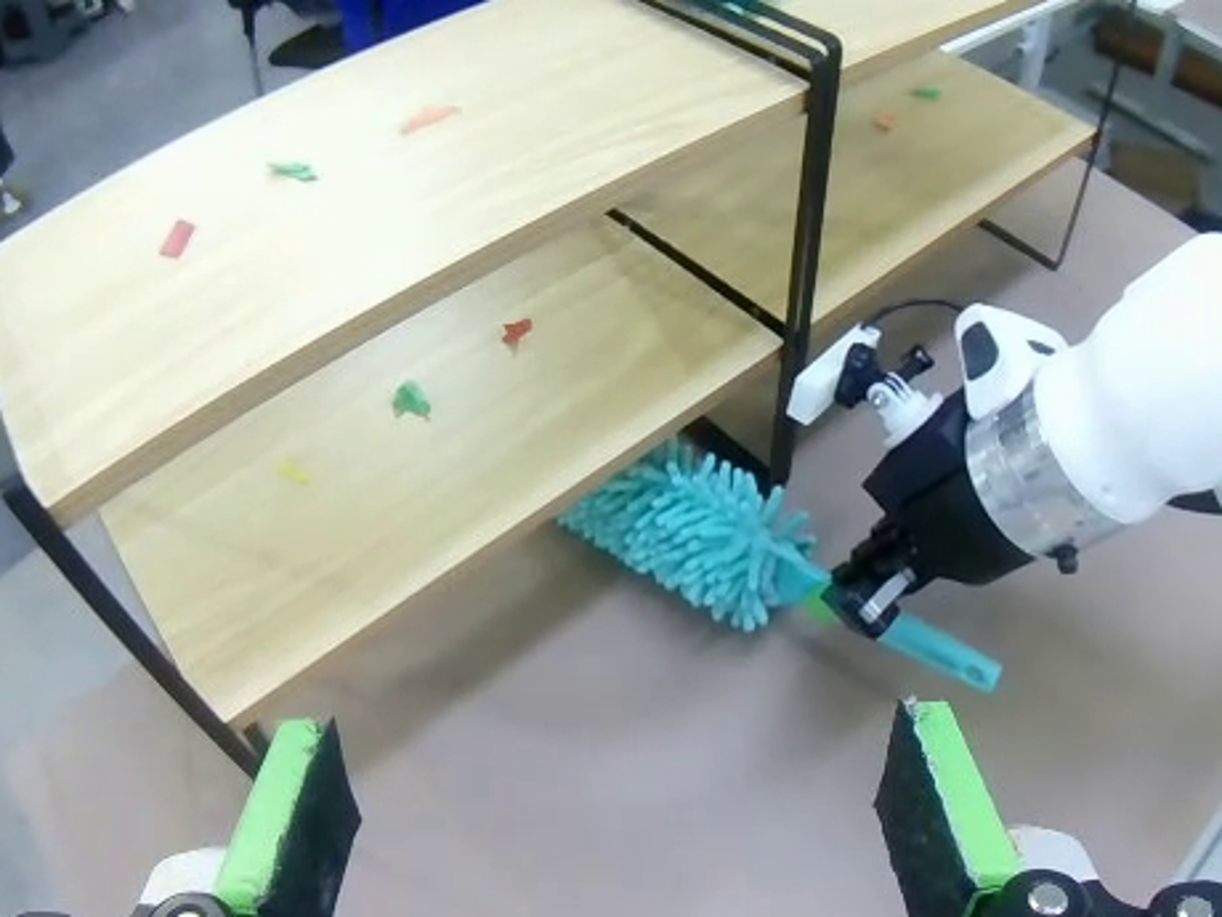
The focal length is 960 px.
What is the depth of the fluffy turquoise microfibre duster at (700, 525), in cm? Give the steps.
Real size ~ 8.7 cm
Opposite edges: (665, 585), (734, 469)
Size in the image = sqrt((734 - 665)**2 + (585 - 469)**2) = 135 px
Depth = focal length * real size / size in the image = 960 * 8.7 / 135 = 61.9 cm
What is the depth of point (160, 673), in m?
0.44
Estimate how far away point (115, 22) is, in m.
3.15
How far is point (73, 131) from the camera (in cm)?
262.2
